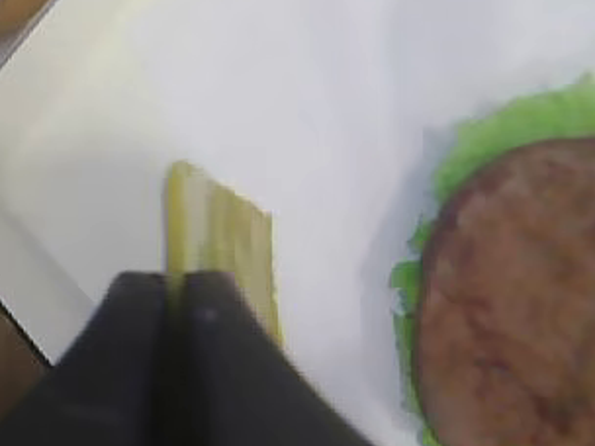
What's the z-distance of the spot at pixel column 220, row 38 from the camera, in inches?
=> 12.0 inches
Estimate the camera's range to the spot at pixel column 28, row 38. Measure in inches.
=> 11.8 inches
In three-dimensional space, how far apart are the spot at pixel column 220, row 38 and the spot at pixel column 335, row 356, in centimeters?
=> 10.7 centimeters
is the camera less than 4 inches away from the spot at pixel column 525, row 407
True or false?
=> False
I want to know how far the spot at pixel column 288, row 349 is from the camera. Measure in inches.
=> 11.3 inches
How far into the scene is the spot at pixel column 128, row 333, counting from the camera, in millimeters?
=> 98 millimeters
